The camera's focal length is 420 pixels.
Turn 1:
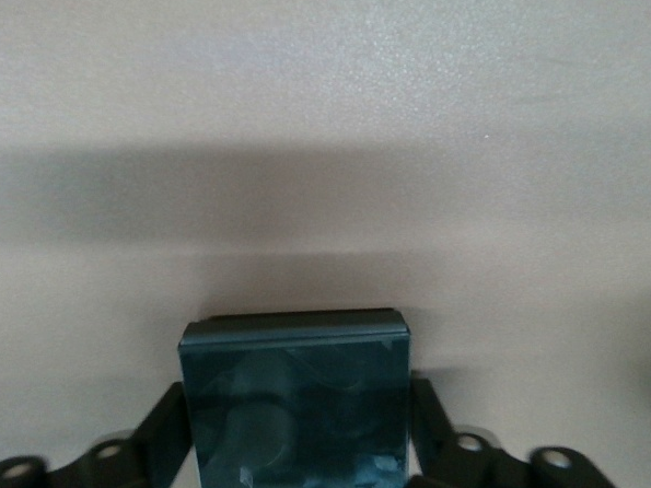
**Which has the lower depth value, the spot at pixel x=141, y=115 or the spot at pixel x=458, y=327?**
Looks like the spot at pixel x=141, y=115.

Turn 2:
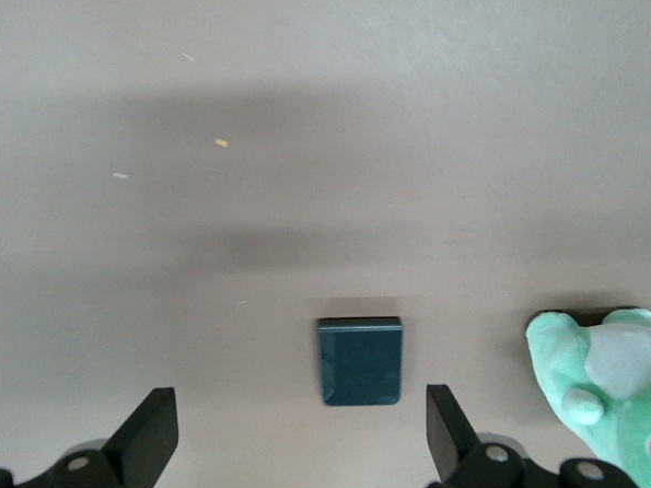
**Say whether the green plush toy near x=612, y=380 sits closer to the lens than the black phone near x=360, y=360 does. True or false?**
True.

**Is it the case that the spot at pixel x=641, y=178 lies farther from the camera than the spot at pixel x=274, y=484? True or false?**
False.

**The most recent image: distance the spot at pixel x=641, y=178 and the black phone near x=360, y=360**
I get 259 mm.

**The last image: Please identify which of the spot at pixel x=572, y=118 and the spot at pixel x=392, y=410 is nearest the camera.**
The spot at pixel x=572, y=118 is nearer the lens.

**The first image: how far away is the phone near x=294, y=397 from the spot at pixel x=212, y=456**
Estimated: 33 mm.

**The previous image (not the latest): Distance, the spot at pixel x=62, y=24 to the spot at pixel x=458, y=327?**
Somewhere around 148 mm.

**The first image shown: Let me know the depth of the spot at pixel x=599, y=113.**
124 mm or so.

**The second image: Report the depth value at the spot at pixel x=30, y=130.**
I'd say 311 mm.

